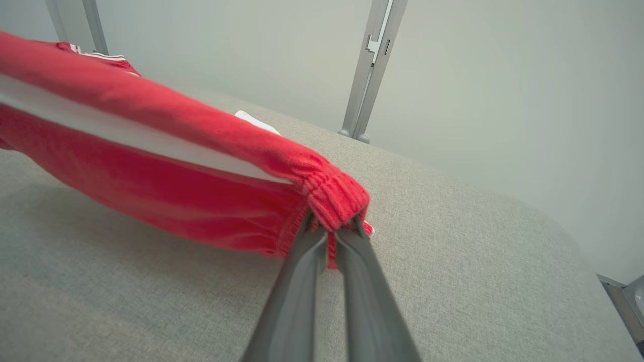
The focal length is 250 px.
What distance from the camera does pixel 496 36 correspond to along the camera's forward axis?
46.3 cm

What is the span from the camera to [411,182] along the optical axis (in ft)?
1.107

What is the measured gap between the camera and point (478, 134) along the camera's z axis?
575mm

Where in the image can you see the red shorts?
(151, 166)

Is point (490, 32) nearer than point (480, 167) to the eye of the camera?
Yes

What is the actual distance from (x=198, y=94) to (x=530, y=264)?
1.751 ft

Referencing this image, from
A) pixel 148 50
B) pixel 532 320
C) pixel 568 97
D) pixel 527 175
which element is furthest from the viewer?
pixel 148 50

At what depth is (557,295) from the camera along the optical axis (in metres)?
0.240

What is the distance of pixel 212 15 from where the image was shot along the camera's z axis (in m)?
0.629

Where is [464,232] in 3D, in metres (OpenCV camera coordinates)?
(0.163, 0.061, 0.279)

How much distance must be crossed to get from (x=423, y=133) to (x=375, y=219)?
0.442 meters

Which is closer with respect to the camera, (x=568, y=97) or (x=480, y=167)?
(x=568, y=97)

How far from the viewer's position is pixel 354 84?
614mm

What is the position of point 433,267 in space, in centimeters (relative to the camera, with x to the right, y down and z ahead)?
(10.5, 8.3, 23.0)

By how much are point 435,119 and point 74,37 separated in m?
1.082

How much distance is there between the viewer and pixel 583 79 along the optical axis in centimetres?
43.6

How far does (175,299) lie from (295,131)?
27.3 centimetres

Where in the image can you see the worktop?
(452, 251)

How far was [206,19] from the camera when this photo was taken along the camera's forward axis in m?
0.640
